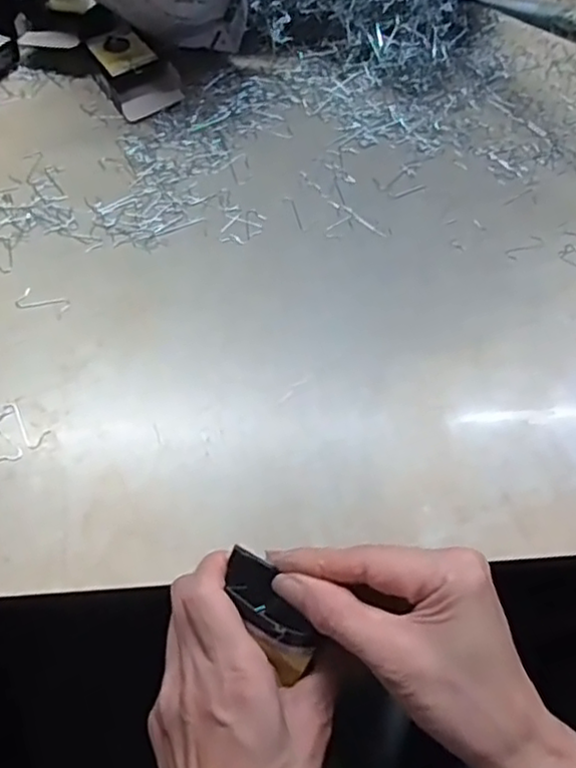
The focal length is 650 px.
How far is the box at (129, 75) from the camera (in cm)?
57.2
